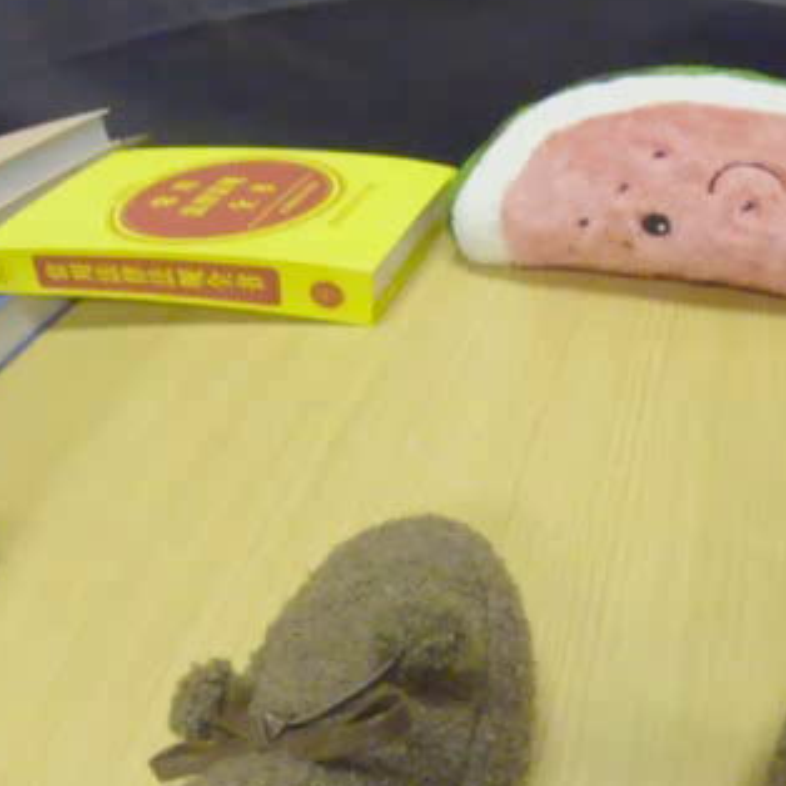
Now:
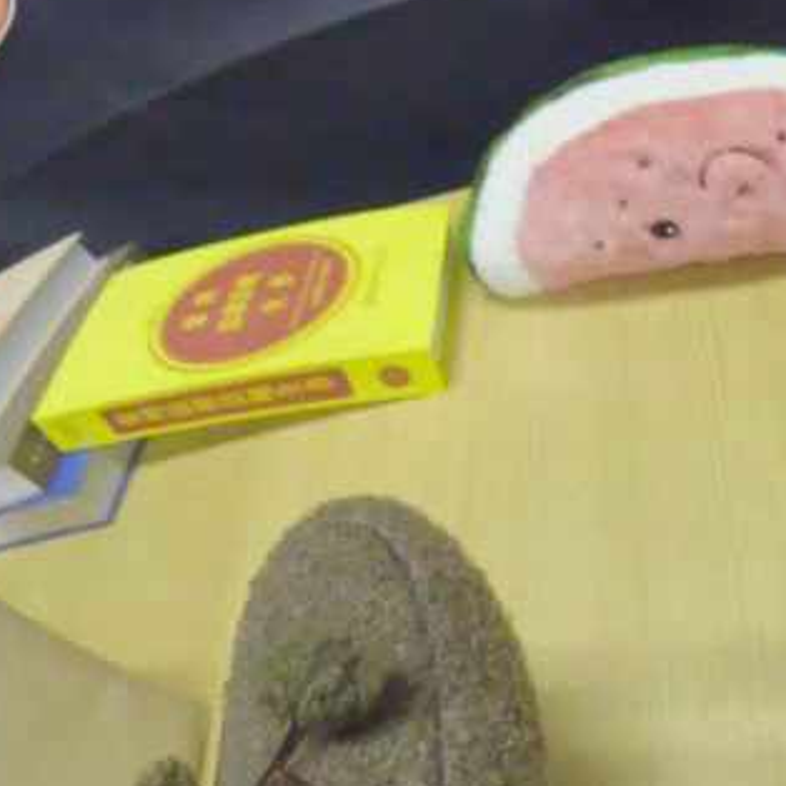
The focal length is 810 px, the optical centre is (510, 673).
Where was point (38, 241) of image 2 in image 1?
[66, 112]
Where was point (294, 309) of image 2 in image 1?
[260, 211]
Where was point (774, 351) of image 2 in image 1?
[724, 369]
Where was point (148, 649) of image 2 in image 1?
out of view
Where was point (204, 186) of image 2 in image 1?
[240, 107]
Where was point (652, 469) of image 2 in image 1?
[549, 438]
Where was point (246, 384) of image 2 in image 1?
[180, 263]
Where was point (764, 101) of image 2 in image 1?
out of view
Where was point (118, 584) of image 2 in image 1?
out of view
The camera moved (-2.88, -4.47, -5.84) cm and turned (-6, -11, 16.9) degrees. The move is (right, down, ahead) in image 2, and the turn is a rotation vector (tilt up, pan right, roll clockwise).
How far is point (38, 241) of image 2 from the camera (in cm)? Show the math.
Same point in image 1: (66, 112)
Lens distortion: too large to triangulate
Depth: about 63.3 cm
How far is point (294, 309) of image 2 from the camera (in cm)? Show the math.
Same point in image 1: (260, 211)
Lens distortion: too large to triangulate
Depth: about 43.0 cm
